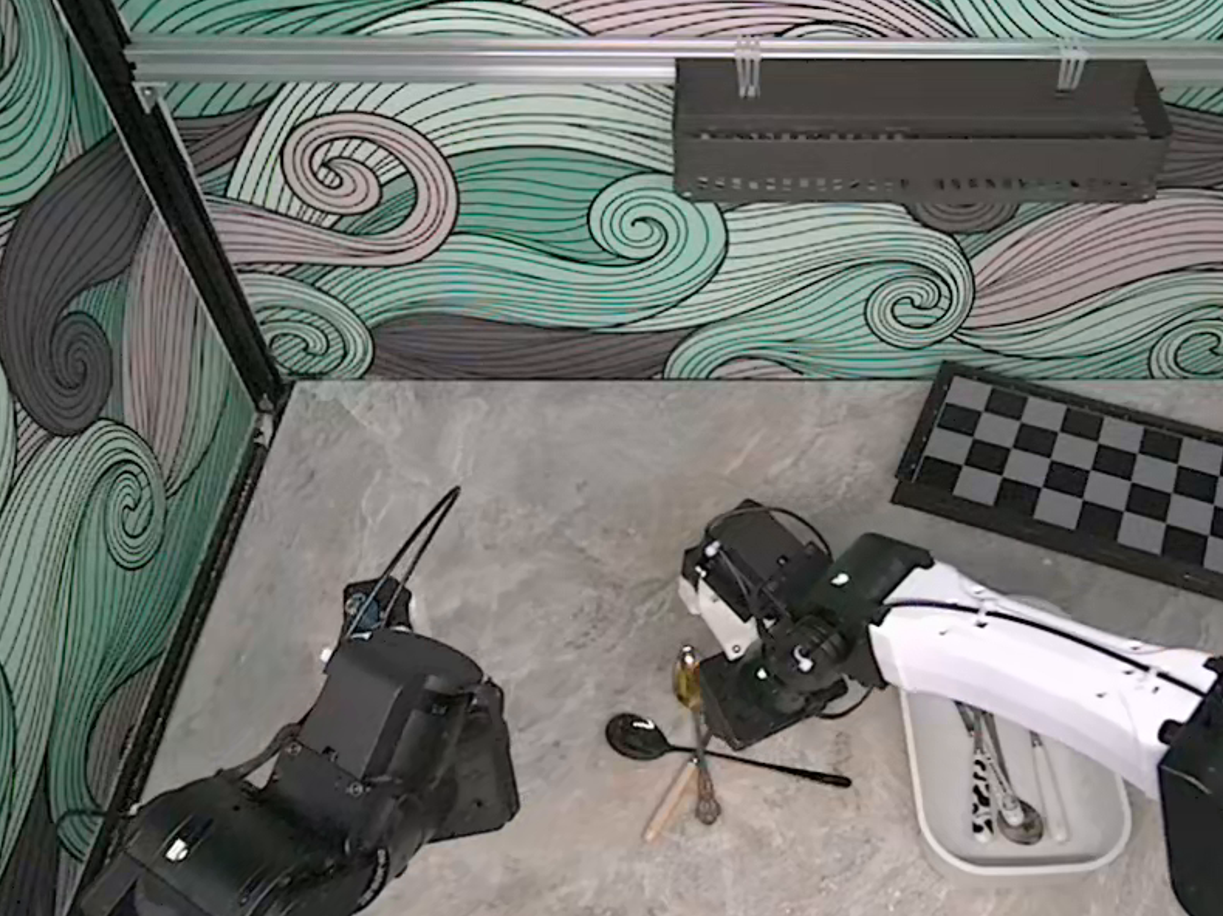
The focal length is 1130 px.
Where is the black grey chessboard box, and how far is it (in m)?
(1027, 460), 1.124 m
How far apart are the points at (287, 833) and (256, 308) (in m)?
0.867
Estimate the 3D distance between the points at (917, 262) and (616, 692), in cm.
53.6
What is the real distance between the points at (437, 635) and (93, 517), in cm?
30.4
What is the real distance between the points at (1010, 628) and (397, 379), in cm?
88.4
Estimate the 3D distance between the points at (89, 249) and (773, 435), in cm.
65.3
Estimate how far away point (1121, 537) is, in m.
1.063
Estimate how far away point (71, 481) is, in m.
0.935
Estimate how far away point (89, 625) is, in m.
0.954
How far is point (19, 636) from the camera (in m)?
0.865
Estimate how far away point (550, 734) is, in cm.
97.0
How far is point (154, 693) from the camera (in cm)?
105.0
